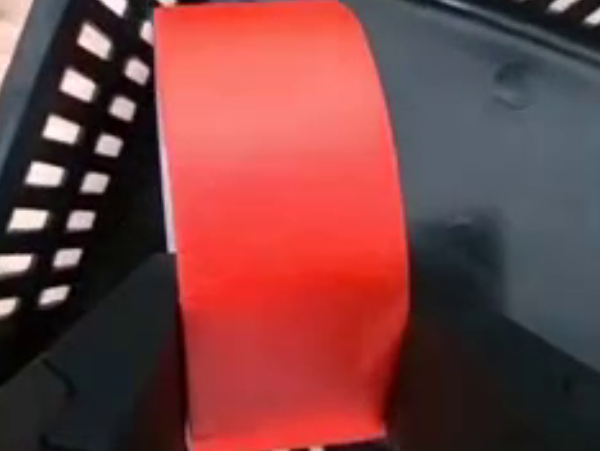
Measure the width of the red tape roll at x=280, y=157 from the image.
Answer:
2.4 cm
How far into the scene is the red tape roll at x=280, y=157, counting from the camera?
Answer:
9.1 cm
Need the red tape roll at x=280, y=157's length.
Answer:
5.3 cm
